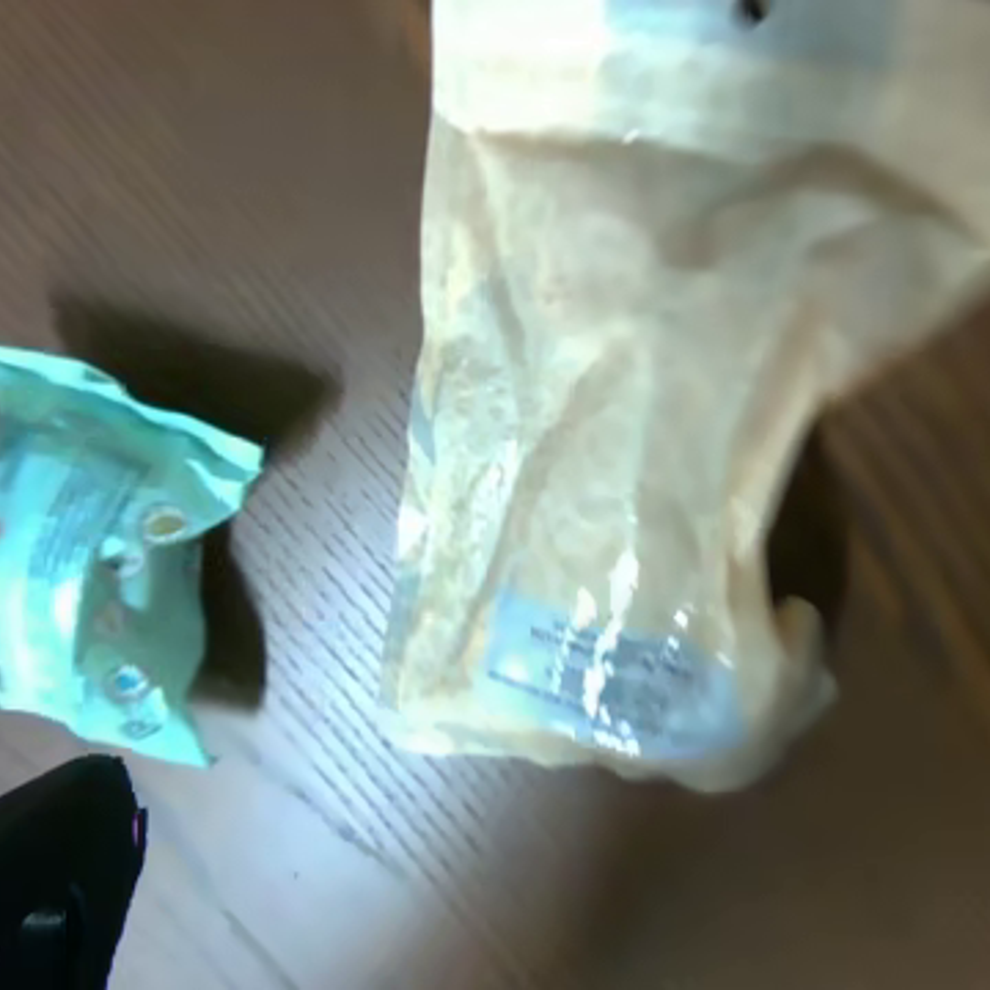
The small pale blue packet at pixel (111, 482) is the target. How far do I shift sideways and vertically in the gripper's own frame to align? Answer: 0.117 m left, 0.023 m down
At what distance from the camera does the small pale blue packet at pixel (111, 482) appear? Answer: 0.224 m
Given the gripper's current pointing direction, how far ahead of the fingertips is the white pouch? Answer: 0.145 m
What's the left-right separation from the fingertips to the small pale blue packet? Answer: 0.117 m left
